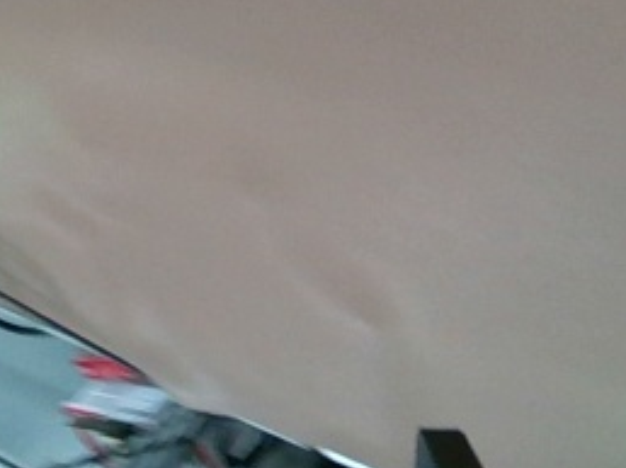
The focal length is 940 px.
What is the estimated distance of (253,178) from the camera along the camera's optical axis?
0.656 m

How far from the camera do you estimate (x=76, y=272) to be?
881 mm

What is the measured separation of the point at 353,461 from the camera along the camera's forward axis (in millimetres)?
851

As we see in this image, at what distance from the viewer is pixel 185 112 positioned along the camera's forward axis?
64.6cm

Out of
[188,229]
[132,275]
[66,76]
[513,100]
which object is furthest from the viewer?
[132,275]

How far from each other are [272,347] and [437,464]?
0.655 metres

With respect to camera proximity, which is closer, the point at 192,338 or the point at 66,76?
the point at 66,76

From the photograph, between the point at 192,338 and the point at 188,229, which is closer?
the point at 188,229

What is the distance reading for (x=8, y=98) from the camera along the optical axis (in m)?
0.746

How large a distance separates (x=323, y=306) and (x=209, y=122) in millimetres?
170

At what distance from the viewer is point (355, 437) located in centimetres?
82.1

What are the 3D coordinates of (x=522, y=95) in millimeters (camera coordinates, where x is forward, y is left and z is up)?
(503, -109, 74)

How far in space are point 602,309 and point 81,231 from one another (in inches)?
17.69

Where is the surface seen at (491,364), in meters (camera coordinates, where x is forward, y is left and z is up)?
(0.665, -0.118, -0.086)

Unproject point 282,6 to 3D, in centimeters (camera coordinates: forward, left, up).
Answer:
(54.0, 1.8, 13.4)

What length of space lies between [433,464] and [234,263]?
23.61 inches

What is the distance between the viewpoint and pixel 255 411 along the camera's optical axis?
877 mm

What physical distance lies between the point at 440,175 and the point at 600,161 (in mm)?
98

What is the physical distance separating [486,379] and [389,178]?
0.571 ft

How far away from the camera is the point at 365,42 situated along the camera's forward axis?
1.734ft

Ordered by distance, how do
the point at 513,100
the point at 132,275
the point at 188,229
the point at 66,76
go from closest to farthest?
the point at 513,100
the point at 66,76
the point at 188,229
the point at 132,275

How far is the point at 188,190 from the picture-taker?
0.705 metres
